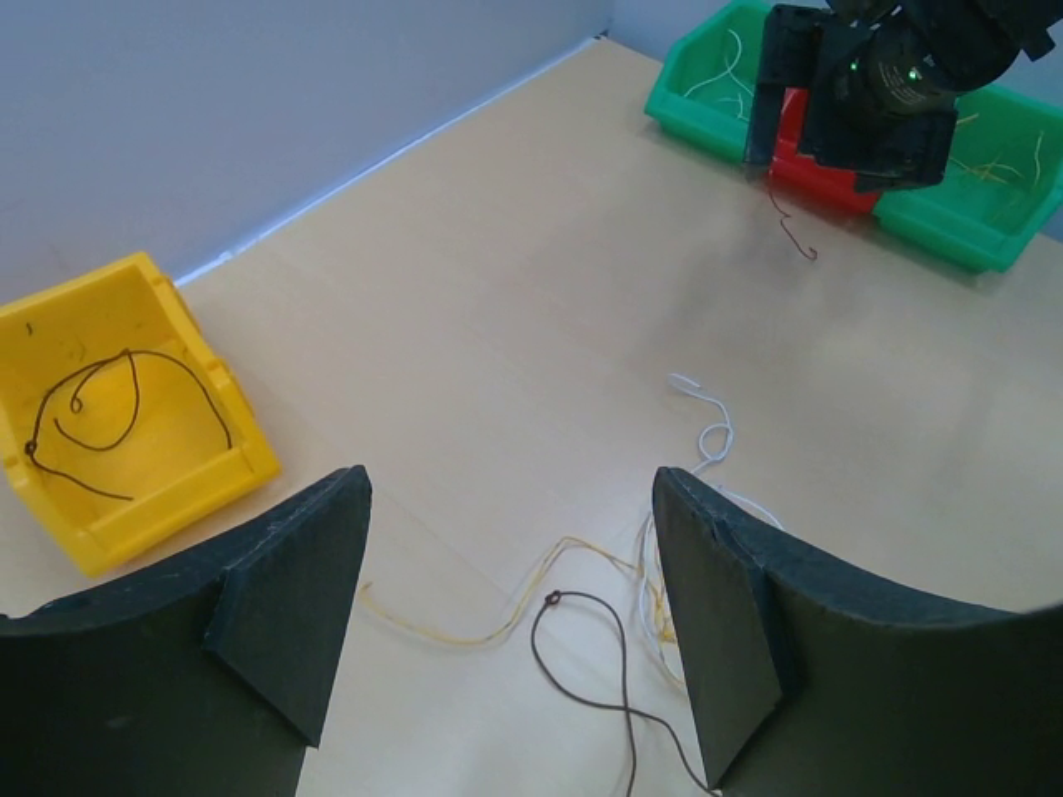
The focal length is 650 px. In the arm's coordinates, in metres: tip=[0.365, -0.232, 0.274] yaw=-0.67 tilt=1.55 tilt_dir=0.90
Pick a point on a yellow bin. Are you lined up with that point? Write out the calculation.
Yellow bin: pixel (130, 435)
Going straight down, the gripper lands at: (516, 723)
Offset right in the picture ≈ -0.265 m
Offset up in the picture ≈ 0.175 m
Picture right, in the arm's axes = (cos(yaw), sin(yaw)) = (cos(-0.67), sin(-0.67)) = (0.784, -0.621)
Picture up, in the arm's axes = (-sin(yaw), cos(yaw)) = (0.621, 0.784)
Move = offset right × picture right + offset up × picture up = -0.265 × (0.784, -0.621) + 0.175 × (0.621, 0.784) = (-0.099, 0.302) m
Goal = tip + move = (0.365, -0.232) + (-0.099, 0.302) = (0.266, 0.070) m
Length of the move = √((-0.099)² + 0.302²) = 0.318 m
Lined up (within 0.02 m)? 0.318 ≥ 0.02, so no
